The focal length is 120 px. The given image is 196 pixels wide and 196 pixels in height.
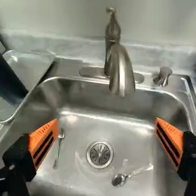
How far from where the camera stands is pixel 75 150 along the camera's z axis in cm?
54.3

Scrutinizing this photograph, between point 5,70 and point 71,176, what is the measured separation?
43.3 cm

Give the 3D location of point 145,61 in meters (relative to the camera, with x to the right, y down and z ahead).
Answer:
(0.196, -0.151, 0.492)

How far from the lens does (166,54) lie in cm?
45.0

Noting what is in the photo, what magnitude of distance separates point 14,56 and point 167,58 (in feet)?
2.182

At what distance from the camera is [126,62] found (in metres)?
0.225

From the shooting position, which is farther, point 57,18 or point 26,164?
point 57,18

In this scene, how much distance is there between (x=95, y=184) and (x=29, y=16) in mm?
693

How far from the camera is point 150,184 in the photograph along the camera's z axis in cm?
45.0

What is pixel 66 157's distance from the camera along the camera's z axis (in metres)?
0.530

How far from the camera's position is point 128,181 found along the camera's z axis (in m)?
0.467

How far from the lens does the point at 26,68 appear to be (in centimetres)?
54.3

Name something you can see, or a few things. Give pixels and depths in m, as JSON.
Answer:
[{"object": "faucet", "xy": [121, 68], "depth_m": 0.224}, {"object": "sink", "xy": [106, 93], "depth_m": 0.509}, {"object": "spoon", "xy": [120, 179], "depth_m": 0.474}, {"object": "tray", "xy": [39, 63], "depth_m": 0.552}]

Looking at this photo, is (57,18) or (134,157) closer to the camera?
(57,18)

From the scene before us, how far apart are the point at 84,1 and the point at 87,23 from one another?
2.70 inches

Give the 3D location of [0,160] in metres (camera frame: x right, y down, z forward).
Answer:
(-0.280, 0.180, 0.373)

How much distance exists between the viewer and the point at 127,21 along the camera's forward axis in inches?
16.26

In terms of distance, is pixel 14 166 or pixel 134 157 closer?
pixel 14 166
